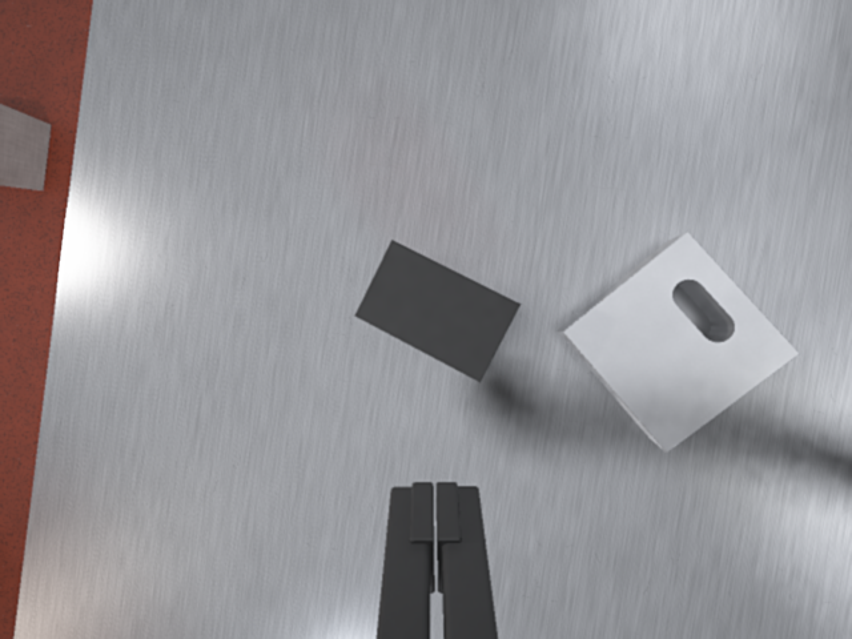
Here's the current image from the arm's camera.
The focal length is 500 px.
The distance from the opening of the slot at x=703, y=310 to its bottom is 3 cm.
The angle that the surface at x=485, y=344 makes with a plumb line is 90 deg.
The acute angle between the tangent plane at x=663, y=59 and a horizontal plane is 0 deg.
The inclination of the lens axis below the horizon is 80 deg.
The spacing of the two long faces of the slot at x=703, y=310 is 2 cm.
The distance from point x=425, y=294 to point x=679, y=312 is 15 cm.
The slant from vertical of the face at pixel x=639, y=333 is 90 deg.
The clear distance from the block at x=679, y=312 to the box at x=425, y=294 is 3 cm.
